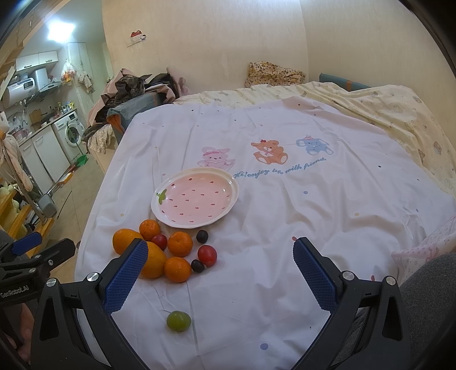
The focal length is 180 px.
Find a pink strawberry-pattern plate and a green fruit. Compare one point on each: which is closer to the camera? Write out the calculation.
Pink strawberry-pattern plate: at (232, 199), depth ~ 36.7 cm
Green fruit: at (179, 321), depth ~ 17.4 cm
Compare the depths: 17.4 < 36.7
Answer: green fruit
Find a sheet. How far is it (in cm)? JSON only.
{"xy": [313, 199], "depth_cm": 33.9}
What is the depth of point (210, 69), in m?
1.413
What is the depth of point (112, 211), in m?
0.365
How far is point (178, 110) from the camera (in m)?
0.856
